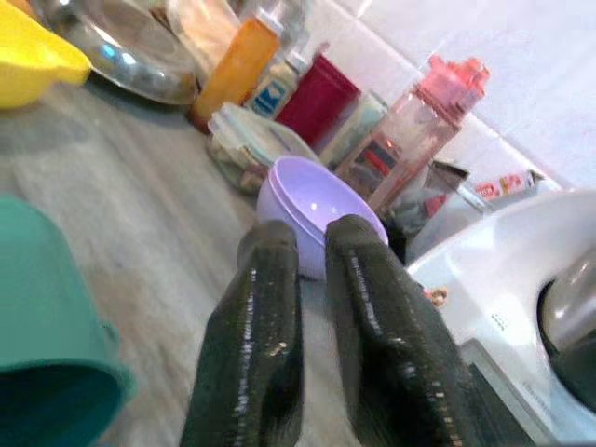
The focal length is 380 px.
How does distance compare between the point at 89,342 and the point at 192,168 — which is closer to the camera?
the point at 89,342

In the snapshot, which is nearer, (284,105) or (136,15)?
(136,15)

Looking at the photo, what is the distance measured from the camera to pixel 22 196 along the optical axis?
0.780ft

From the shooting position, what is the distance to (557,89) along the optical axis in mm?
513

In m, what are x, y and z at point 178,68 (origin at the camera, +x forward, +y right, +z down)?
(0.440, -0.141, -0.182)

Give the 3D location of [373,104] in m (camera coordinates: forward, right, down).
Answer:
(0.616, 0.127, -0.194)

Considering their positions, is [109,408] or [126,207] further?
[126,207]

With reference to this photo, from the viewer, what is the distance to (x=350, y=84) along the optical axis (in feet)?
2.066

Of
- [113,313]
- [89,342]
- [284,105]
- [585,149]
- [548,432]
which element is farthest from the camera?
[284,105]

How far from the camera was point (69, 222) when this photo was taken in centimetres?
24.8

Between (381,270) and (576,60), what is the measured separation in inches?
24.08

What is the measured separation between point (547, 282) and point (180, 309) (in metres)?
0.313

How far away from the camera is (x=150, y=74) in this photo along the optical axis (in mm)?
410

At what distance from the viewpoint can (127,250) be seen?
10.34 inches

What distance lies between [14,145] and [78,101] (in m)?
0.113

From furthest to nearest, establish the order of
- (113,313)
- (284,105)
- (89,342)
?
(284,105) > (113,313) > (89,342)

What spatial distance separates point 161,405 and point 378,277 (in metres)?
0.181

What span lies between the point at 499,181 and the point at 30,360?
54.7 centimetres

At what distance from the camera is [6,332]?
98 millimetres

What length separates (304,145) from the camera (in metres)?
0.530

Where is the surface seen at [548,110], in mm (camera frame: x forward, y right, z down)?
(517, 350, -156)

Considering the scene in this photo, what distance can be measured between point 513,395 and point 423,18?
1.978 ft

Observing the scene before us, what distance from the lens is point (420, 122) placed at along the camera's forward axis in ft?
1.415
